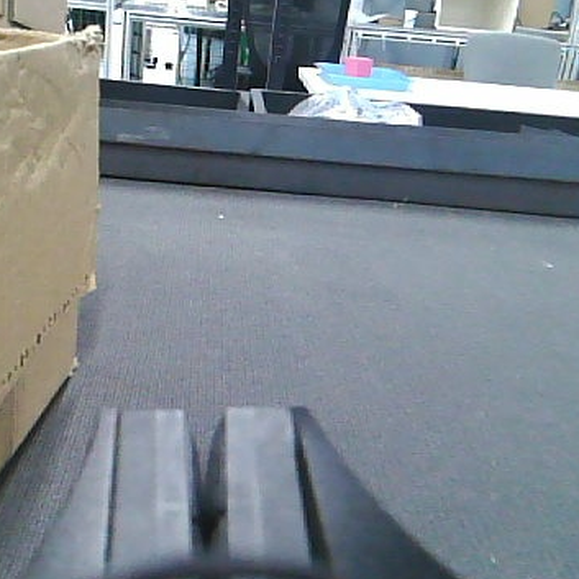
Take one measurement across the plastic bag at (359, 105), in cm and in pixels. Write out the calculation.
Actual span ≈ 23.1 cm
Edges: (303, 100), (413, 110)
Apparent span = sqrt((413 - 303)^2 + (110 - 100)^2) = 110 px
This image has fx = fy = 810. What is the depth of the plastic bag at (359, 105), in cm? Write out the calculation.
Distance = focal length * actual span / apparent span = 810 * 23.1 / 110 = 170.1 cm
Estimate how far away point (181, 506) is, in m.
0.085
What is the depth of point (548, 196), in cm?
89.9
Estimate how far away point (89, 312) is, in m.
0.567
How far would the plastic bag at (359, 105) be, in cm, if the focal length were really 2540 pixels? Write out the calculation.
Distance = focal length * actual span / apparent span = 2540 * 23.1 / 110 = 533.4 cm
